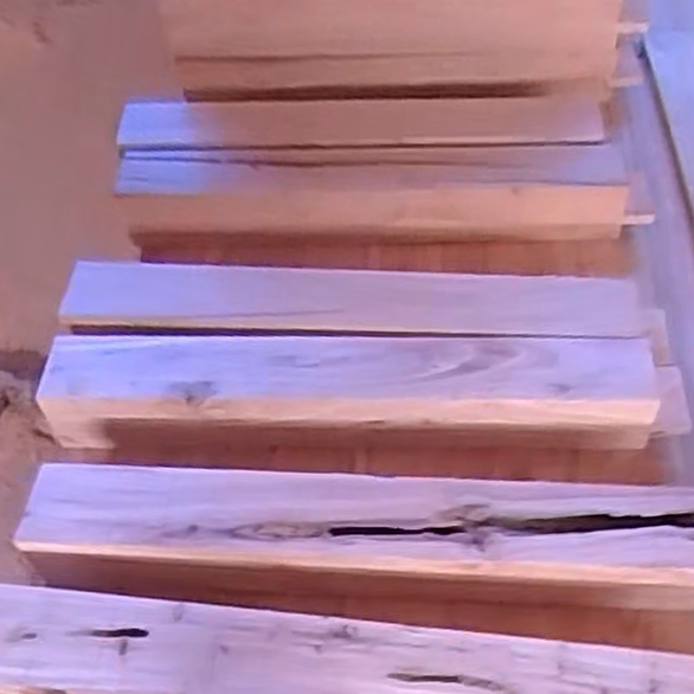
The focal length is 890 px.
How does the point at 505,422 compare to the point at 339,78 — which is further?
the point at 339,78

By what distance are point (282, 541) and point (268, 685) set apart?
0.311 ft

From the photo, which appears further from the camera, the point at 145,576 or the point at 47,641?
the point at 145,576

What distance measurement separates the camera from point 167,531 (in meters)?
0.563

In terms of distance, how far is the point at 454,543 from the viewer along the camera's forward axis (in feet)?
1.776

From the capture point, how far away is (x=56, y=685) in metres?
0.503

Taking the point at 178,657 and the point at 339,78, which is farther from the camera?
the point at 339,78

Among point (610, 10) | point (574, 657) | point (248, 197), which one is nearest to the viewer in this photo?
point (574, 657)

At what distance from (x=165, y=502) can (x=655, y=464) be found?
1.172ft

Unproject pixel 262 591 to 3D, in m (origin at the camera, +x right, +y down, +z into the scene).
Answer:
(-0.056, 0.161, 0.581)

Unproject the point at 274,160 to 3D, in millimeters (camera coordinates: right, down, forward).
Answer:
(-64, -166, 838)

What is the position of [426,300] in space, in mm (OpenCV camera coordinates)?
(62, -35, 690)

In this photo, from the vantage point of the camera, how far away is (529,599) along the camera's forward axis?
0.561 metres

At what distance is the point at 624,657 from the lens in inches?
18.83

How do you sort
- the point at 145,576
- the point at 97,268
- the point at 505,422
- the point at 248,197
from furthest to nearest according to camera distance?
the point at 248,197
the point at 97,268
the point at 505,422
the point at 145,576

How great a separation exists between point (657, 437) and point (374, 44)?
51.9 cm

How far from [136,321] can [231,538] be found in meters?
0.210

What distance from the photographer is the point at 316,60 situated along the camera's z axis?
3.161 ft

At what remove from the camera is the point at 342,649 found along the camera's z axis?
1.635 feet

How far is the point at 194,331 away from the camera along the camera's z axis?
0.682 metres

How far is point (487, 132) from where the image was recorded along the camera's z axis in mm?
843

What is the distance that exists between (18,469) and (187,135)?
2.610ft

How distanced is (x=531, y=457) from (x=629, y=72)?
0.499 metres
